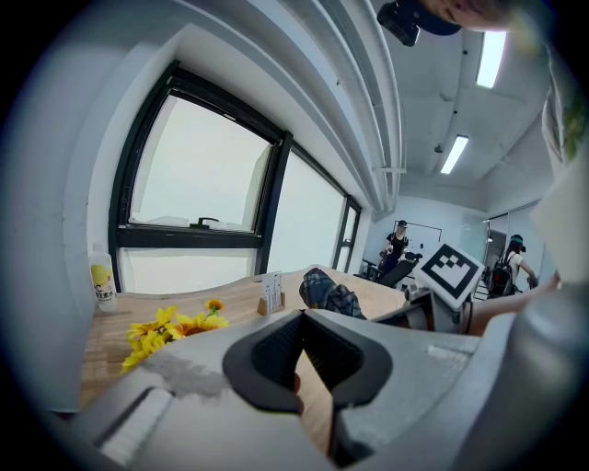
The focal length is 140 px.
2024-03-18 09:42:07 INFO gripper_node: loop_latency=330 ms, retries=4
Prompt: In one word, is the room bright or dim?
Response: Bright

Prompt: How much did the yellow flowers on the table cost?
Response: I can't tell the price of the flowers from a photo.

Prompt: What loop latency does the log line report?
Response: 330 ms

Prompt: Find the distance between the spot at x=253, y=210 and the camera. Measure in inches. Tell me briefly.
Response: Roughly 39.0 inches from the viewpoint.

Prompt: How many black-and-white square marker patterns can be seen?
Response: There is one black-and-white square marker pattern.

